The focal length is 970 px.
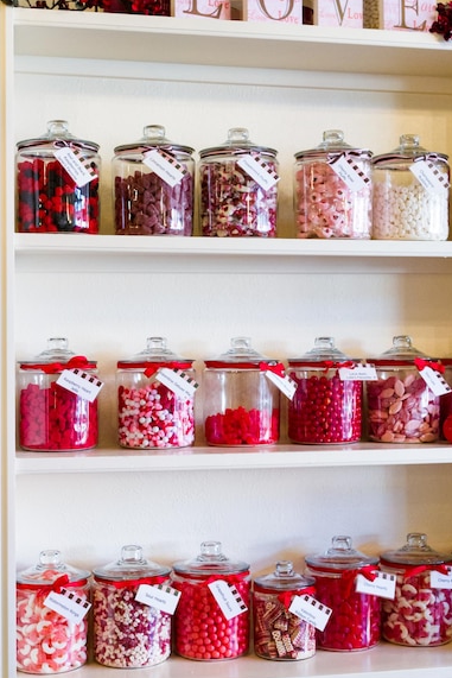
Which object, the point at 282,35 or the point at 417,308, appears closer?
the point at 282,35

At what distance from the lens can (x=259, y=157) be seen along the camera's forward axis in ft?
6.02

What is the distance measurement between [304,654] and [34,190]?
1007mm

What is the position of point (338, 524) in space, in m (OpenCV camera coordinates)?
(0.24, 0.40, 2.10)

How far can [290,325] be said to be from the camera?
207 centimetres

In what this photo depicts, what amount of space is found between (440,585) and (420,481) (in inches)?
11.2

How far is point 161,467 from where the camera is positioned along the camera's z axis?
176cm

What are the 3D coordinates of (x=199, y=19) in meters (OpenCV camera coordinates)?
(-0.05, -0.59, 1.78)

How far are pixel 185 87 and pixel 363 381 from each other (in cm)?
72

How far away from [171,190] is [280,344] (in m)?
0.45

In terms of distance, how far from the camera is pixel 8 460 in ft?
5.56

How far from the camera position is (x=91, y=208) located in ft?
5.91

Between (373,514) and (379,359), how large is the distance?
37cm

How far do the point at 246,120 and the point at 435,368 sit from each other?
656 millimetres

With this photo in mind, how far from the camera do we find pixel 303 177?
1876 millimetres

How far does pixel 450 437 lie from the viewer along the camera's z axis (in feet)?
6.26

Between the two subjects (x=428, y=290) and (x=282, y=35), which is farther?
(x=428, y=290)

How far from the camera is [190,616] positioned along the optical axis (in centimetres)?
184

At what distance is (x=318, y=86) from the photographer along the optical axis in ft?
6.77

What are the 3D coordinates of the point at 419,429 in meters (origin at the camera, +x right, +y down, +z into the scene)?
(0.38, 0.18, 1.93)
